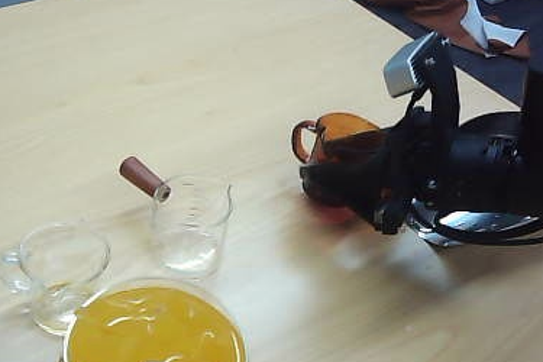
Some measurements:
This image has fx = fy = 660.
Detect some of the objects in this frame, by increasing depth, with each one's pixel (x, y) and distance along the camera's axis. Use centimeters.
1. clear glass cup: [58, 267]; 50.7 cm
2. clear glass cup: [190, 213]; 56.2 cm

